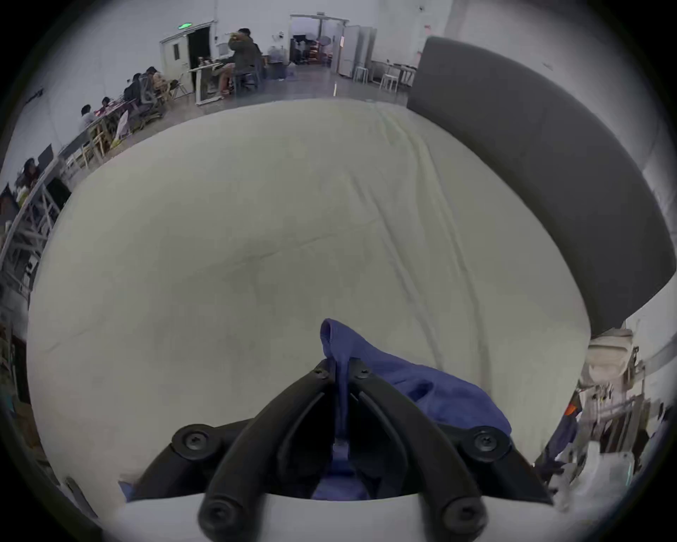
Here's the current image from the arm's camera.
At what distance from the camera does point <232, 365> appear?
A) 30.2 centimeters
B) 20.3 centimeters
B
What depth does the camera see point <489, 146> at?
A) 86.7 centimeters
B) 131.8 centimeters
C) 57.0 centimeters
C
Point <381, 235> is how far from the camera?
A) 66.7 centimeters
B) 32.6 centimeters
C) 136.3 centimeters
B
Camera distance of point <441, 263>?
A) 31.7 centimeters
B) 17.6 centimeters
A
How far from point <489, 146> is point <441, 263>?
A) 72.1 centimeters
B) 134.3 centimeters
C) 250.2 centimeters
A
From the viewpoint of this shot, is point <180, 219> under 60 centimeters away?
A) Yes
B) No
A
